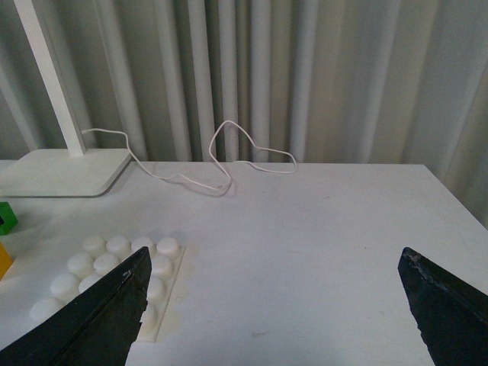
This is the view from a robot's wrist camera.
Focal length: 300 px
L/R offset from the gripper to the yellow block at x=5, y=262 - 11.6 inches to the left
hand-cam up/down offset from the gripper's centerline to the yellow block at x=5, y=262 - 7.4 inches down
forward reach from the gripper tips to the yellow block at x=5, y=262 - 7.4 inches
